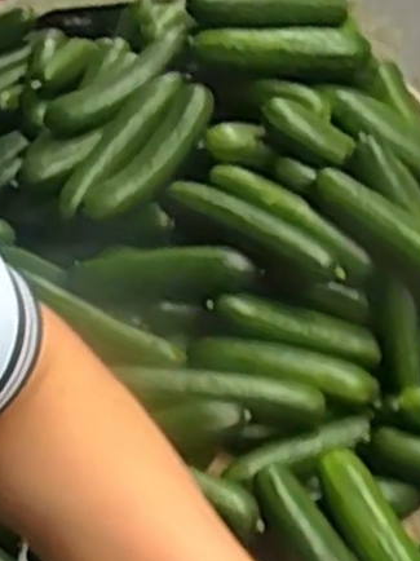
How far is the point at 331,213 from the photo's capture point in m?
0.58

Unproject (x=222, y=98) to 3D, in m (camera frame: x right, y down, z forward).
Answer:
(0.009, -0.136, 0.657)

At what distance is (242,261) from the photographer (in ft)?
1.90

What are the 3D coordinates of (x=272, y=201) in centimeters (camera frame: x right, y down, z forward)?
(4.2, -5.4, 59.3)

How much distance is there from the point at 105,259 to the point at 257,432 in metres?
0.16

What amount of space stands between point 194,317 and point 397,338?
5.50 inches

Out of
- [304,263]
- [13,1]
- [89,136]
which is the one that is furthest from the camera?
[13,1]

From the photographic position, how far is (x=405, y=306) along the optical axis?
0.56 metres

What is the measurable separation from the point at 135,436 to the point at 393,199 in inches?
11.17

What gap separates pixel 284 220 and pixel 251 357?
0.10 meters

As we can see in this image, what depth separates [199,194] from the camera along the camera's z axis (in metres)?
0.59

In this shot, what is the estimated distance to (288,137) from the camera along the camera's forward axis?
60.4 centimetres

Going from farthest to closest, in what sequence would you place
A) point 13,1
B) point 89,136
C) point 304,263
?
point 13,1, point 89,136, point 304,263

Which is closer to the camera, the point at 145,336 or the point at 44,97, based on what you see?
the point at 145,336

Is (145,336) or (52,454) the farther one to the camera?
(145,336)

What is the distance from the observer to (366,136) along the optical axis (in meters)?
0.58

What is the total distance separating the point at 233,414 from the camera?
0.52 meters

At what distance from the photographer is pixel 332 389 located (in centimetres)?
56.8

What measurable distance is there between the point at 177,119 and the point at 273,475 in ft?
0.84

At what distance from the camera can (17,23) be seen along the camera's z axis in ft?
2.66

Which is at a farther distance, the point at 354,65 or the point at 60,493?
the point at 354,65

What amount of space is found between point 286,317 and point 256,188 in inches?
3.62

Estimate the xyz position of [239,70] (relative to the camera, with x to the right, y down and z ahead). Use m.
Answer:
(0.021, -0.152, 0.638)
